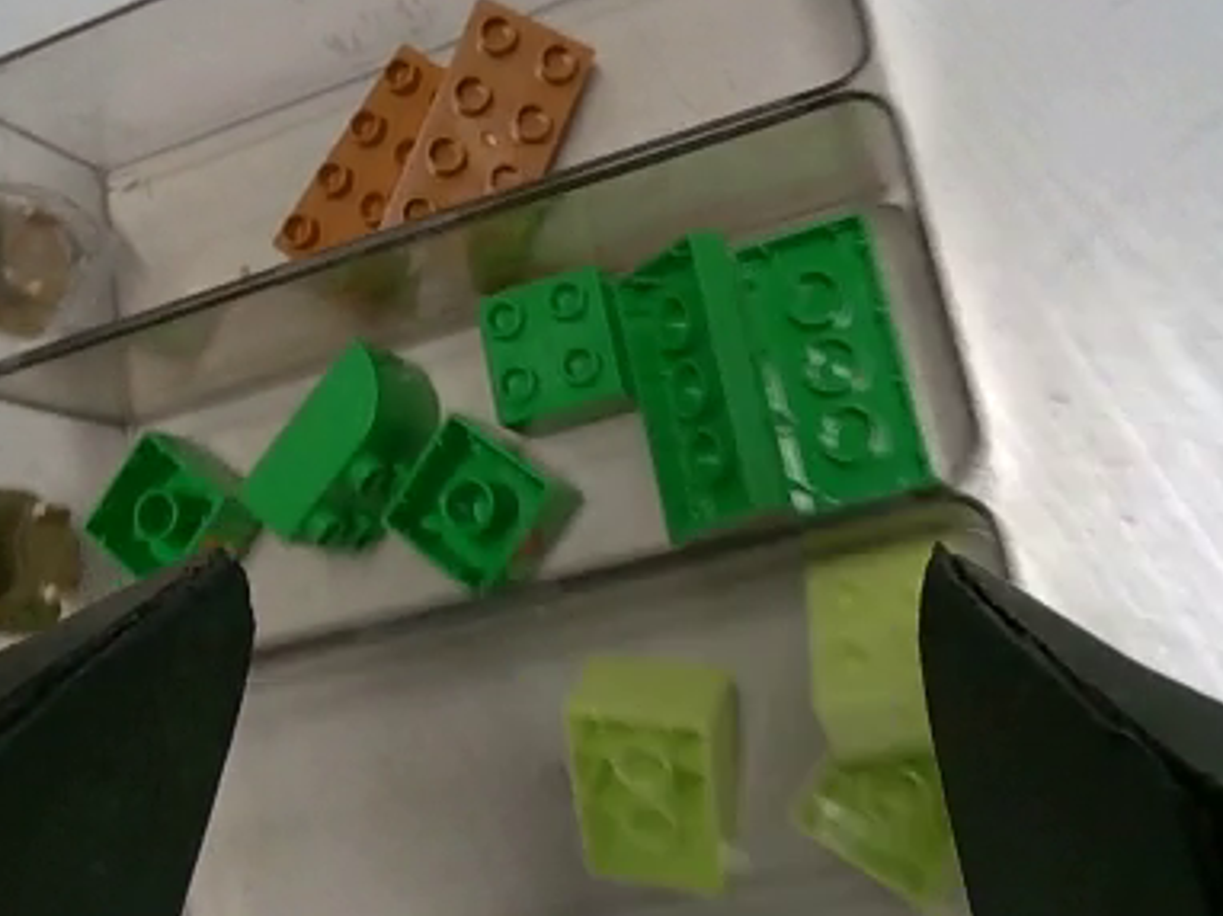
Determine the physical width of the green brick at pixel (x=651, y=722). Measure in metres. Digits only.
0.035
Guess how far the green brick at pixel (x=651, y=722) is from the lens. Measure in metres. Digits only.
0.258
